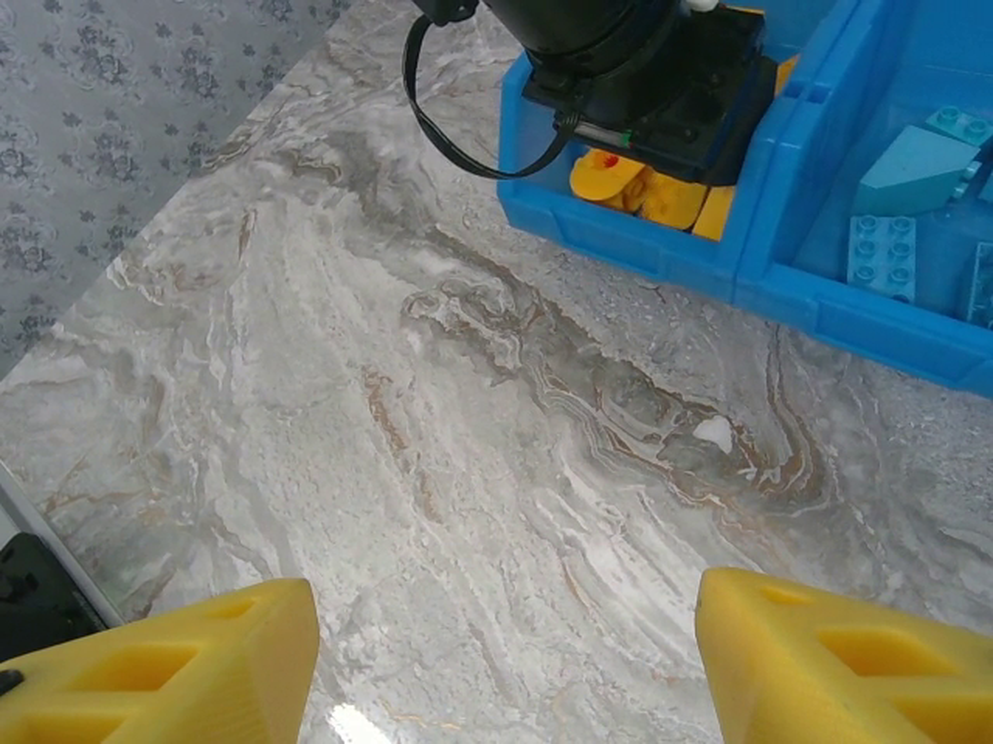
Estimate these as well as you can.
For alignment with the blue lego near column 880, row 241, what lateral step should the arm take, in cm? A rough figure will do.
Estimate: 21 centimetres right.

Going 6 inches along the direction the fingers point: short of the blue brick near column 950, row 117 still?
yep

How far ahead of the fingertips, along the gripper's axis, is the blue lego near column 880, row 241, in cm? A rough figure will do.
Estimated 25 centimetres.

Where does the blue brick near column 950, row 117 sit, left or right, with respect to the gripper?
Right, as far as I can tell.

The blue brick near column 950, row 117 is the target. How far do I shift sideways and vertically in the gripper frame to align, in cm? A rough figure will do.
The gripper should go 25 centimetres right and 6 centimetres up.

